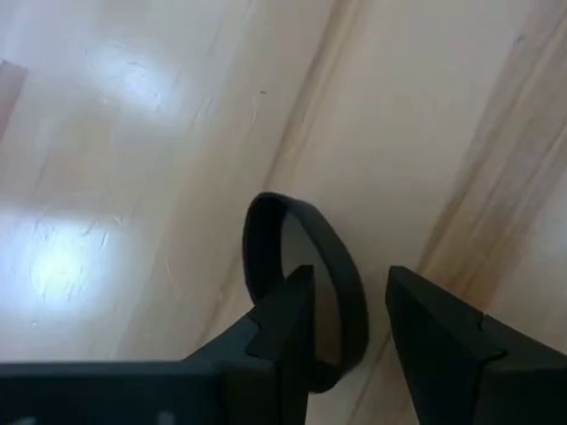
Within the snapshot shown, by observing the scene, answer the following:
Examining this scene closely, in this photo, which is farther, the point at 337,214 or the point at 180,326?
the point at 180,326

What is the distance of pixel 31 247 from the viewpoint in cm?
17.0

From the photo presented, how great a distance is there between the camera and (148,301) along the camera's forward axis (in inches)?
5.54

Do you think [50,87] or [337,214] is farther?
[50,87]

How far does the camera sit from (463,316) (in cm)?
7.1

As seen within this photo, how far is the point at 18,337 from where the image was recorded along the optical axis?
0.554 feet

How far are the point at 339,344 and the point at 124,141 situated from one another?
11.0 cm

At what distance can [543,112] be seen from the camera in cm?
9.1

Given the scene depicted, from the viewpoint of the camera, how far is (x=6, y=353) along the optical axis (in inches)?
6.74

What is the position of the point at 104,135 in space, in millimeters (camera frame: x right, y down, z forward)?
(-70, -30, 157)

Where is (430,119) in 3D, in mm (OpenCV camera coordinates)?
(41, -26, 103)

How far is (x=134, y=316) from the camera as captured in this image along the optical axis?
5.63 inches

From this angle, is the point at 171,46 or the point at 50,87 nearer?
the point at 171,46

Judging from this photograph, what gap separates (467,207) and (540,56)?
0.142 ft

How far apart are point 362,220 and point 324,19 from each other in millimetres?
65

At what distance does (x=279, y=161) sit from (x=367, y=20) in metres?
0.050

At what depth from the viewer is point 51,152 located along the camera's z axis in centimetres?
17.0

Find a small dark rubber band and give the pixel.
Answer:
[291,236]
